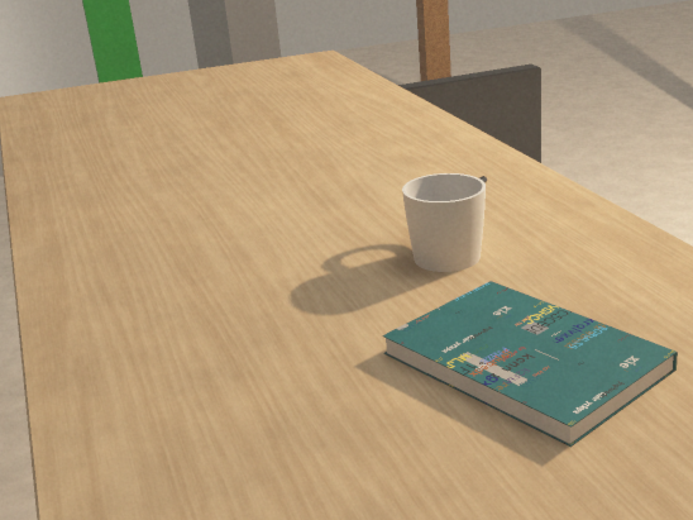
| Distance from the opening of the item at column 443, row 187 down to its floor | 6.6 cm |
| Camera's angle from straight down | 66 deg |
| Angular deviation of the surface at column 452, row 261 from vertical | 7 deg |
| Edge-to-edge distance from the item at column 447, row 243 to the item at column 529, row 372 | 6.3 cm |
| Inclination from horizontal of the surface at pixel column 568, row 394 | 0 deg |
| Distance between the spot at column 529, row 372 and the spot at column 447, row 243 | 21.8 cm |
